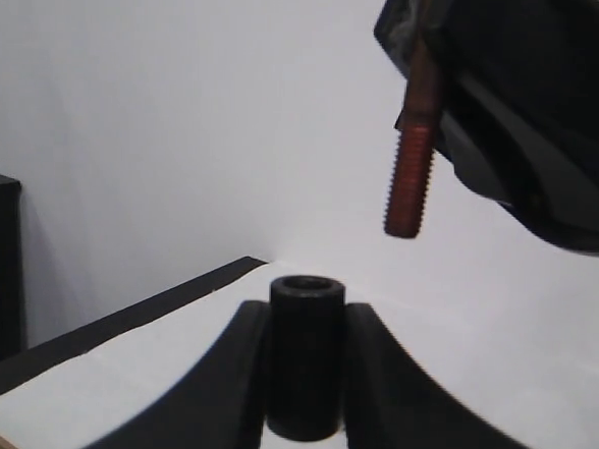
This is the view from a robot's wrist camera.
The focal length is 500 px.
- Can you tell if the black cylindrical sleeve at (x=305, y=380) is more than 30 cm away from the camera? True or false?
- False.
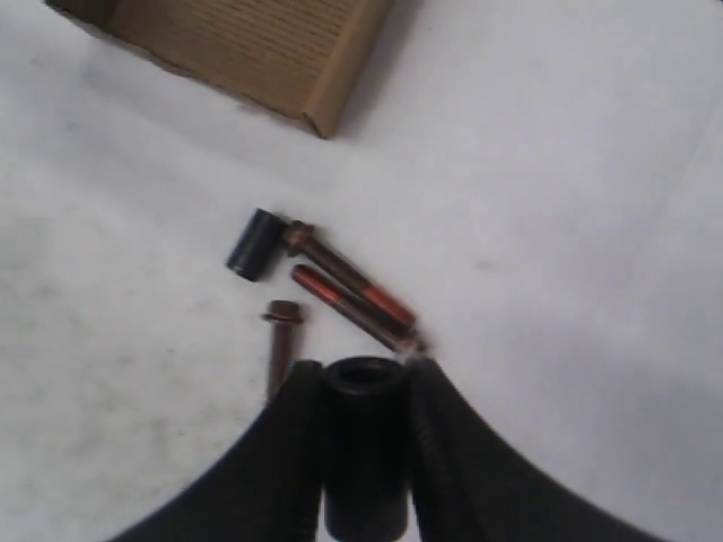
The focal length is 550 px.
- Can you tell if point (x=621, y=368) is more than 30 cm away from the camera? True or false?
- False.
